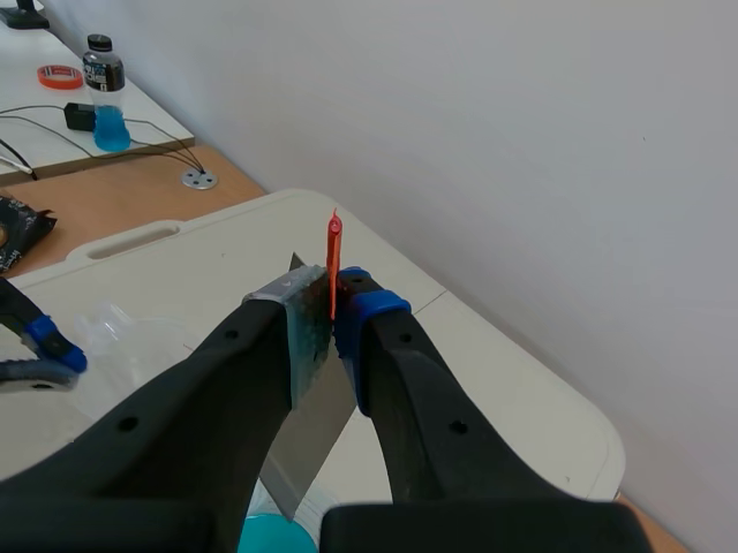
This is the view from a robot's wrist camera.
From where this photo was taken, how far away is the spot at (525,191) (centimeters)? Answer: 62 centimeters
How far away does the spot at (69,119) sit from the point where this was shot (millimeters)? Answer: 951 millimeters
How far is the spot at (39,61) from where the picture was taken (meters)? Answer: 1.13 meters
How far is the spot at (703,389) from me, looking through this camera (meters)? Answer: 0.57 meters
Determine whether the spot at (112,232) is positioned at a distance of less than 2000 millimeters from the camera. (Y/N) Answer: Y
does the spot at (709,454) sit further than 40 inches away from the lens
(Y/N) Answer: N
